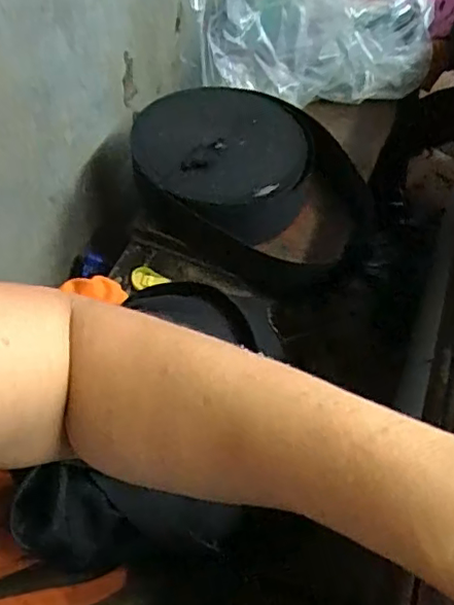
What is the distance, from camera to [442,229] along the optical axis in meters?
1.372

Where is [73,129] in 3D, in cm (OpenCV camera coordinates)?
(-18.1, -20.4, 73.4)

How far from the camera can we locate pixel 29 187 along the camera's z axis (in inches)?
27.21

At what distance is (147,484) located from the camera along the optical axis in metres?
0.282

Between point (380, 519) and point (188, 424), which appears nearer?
point (380, 519)

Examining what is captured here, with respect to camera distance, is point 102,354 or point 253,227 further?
point 253,227

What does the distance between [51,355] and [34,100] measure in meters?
0.480

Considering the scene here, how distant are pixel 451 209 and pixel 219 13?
0.778 metres

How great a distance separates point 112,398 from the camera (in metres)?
0.265

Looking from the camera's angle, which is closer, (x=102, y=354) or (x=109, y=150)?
(x=102, y=354)

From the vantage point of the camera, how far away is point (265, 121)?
0.786 m

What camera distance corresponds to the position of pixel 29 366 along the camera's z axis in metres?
0.249

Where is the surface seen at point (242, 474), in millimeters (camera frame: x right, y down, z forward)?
(6, 72, 243)

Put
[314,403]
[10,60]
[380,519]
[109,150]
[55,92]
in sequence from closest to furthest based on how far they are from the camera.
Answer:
1. [380,519]
2. [314,403]
3. [10,60]
4. [55,92]
5. [109,150]

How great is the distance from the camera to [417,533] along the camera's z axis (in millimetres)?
190

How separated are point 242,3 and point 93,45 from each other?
0.211m

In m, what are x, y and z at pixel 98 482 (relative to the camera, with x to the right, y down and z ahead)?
(-0.094, 0.132, 0.432)

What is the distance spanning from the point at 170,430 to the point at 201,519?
22.7cm

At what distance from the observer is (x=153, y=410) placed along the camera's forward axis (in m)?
0.258

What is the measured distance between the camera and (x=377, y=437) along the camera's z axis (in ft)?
0.688

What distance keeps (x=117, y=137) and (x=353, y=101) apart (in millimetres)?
345

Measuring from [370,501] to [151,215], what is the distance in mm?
567

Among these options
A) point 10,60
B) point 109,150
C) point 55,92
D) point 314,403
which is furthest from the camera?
point 109,150
